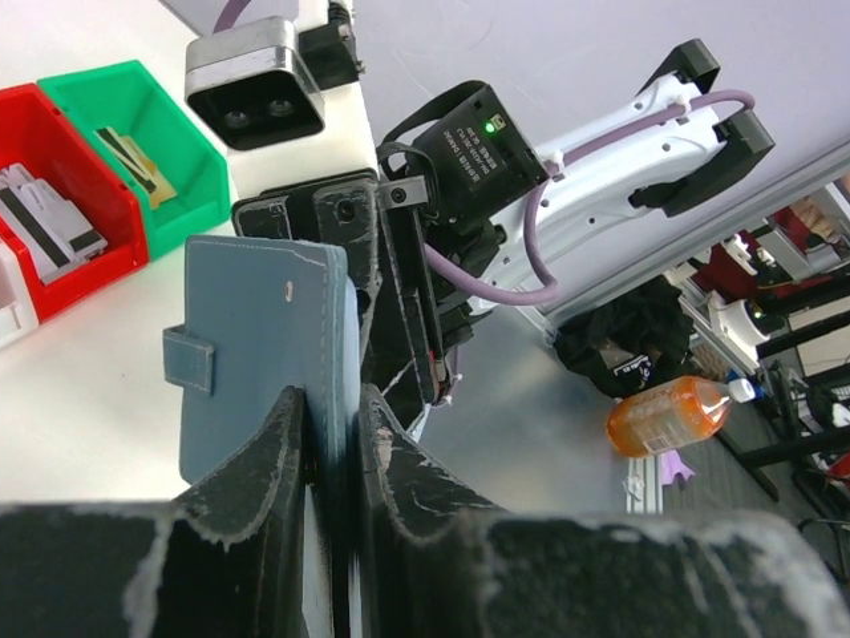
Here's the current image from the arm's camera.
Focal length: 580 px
**Question:** How wide does the orange bottle at (672, 415) measure in cm?
**Answer:** approximately 9.1 cm

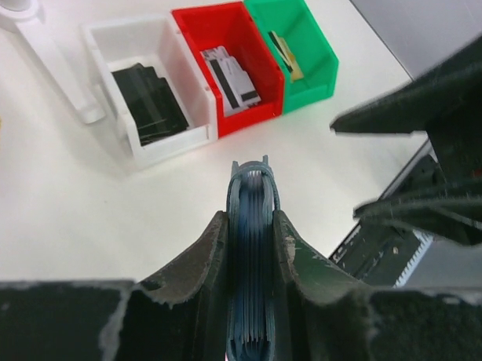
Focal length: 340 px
**Question:** How wide does the white bin at (143, 39) measure in cm?
**Answer:** approximately 12.3 cm

